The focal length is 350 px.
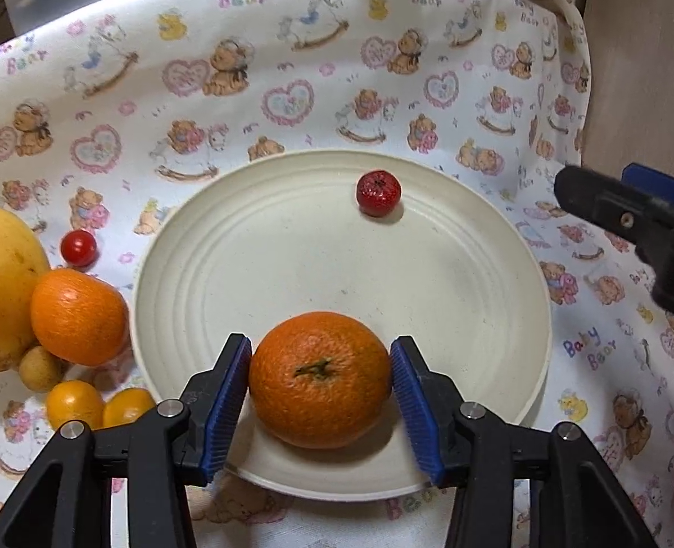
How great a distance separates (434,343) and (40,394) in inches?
7.89

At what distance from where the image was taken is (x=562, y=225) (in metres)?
0.24

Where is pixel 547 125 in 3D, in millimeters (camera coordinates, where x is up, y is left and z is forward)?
(163, -244, 314)

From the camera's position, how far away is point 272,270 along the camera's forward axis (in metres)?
0.18

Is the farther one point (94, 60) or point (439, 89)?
point (439, 89)

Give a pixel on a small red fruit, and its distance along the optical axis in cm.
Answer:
[378, 192], 19.4 cm

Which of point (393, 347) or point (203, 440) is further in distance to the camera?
point (393, 347)

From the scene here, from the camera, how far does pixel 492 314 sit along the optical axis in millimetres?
160

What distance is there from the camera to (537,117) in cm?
27.7

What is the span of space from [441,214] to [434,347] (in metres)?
0.09

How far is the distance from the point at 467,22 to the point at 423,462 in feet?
0.97

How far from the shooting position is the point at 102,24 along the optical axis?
0.383 feet

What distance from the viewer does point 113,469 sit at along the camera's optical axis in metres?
0.06

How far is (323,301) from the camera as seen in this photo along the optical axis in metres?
0.17

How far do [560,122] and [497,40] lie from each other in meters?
0.15

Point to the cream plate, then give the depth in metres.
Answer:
(460, 283), 0.175 metres

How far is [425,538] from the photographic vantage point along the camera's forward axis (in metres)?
0.10

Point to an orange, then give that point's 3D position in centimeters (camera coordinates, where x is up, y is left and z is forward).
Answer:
(319, 378), at (-3.2, 0.5, 10.2)

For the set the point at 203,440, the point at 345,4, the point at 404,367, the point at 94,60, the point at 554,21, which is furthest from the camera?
the point at 554,21

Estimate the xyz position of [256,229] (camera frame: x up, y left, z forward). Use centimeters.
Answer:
(2.5, 4.6, 19.3)

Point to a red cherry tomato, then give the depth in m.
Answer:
(78, 248), 0.166 m
